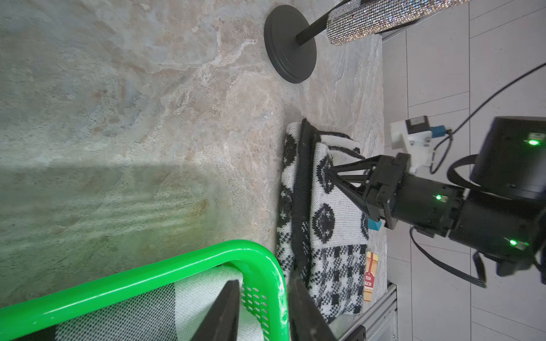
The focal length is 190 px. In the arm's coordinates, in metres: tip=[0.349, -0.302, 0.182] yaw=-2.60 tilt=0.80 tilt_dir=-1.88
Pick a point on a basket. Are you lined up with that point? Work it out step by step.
Basket: at (124, 284)
Where the gripper would land if lowered vertically: (183, 223)
Error right in the image ≈ -0.057 m
Error up in the image ≈ -0.015 m
Image right, in the arm's axes = (cos(yaw), sin(yaw)) = (cos(-2.60), sin(-2.60)) = (-0.857, -0.516)
Image up, in the arm's axes = (-sin(yaw), cos(yaw)) = (0.516, -0.857)
Move = error right × image right + error up × image up = -0.057 × (-0.857, -0.516) + (-0.015) × (0.516, -0.857) = (0.041, 0.042) m
Goal = tip + move = (0.349, -0.302) + (0.041, 0.042) = (0.390, -0.260) m
Distance to move = √(0.041² + 0.042²) = 0.059 m
Lined up (within 0.02 m)? 0.059 ≥ 0.02, so no
